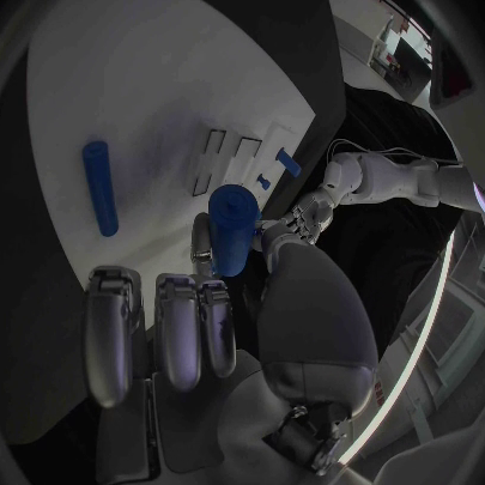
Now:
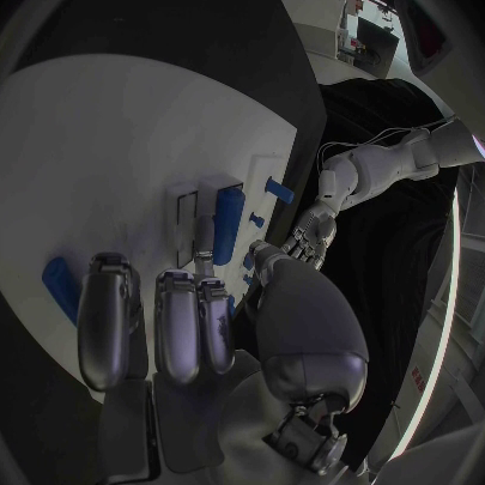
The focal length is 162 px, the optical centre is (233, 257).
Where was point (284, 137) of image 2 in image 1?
[302, 117]
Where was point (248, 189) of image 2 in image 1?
[262, 151]
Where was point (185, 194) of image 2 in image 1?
[216, 129]
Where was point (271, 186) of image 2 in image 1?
[282, 156]
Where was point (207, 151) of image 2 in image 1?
[239, 102]
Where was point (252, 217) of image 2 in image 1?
[259, 178]
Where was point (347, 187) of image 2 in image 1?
[350, 184]
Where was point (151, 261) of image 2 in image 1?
[172, 180]
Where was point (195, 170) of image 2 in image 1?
[226, 114]
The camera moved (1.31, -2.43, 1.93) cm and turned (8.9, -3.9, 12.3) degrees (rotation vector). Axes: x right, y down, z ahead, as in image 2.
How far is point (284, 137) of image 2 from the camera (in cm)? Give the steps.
Match in image 1: (302, 117)
Lens distortion: too large to triangulate
Depth ≈ 23.0 cm
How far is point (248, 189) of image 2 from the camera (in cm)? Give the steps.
Match in image 1: (262, 151)
Lens distortion: too large to triangulate
Depth ≈ 19.5 cm
